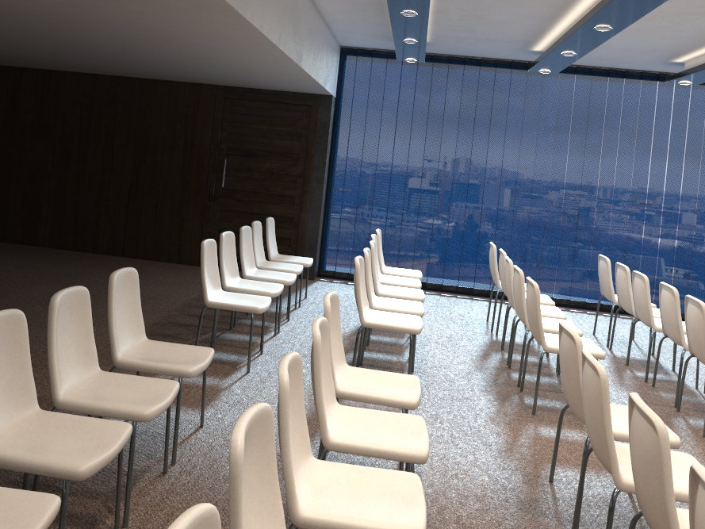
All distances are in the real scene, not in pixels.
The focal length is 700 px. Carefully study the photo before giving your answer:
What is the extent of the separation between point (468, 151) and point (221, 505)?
668cm

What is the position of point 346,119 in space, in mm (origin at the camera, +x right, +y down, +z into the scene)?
(-73, -1950, 9218)

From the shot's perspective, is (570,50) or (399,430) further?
(570,50)

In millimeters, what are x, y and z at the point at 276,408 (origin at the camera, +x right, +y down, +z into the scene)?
(-487, 903, 4610)

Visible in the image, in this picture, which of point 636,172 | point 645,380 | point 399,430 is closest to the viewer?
point 399,430

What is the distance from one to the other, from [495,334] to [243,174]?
13.0ft

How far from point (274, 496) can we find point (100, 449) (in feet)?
2.85

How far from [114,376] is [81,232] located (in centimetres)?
666

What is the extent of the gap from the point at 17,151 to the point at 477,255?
6467 mm

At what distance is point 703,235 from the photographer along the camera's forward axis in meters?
9.01

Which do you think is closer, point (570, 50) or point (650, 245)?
point (570, 50)

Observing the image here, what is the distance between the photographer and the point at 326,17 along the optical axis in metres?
7.28

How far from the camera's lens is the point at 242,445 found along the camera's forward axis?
1.83 metres

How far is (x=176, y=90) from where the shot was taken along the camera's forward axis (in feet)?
29.9

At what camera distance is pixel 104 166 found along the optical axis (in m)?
9.34

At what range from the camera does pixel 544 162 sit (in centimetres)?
906

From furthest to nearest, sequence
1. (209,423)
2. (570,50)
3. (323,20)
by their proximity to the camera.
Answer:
(323,20), (570,50), (209,423)

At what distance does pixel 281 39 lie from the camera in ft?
17.6

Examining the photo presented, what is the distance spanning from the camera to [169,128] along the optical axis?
9.19 m

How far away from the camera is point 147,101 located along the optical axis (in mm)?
9166

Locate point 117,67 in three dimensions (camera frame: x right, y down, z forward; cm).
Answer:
(-282, -235, 801)

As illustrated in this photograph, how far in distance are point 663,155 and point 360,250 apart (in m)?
4.09

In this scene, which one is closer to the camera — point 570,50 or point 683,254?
point 570,50
